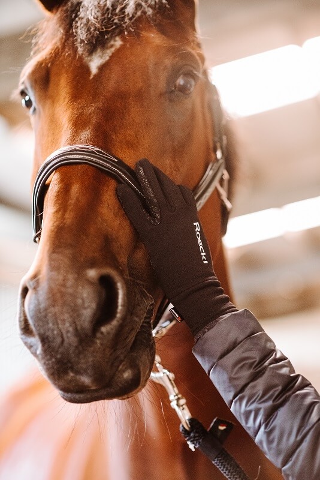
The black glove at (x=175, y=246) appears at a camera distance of 82.5 centimeters.
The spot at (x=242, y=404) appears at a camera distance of 78.2 centimeters.
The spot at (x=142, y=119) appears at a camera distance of 87.1 centimeters.
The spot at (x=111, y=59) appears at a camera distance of 88.5 centimeters.
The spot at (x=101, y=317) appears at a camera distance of 72.8 centimeters.
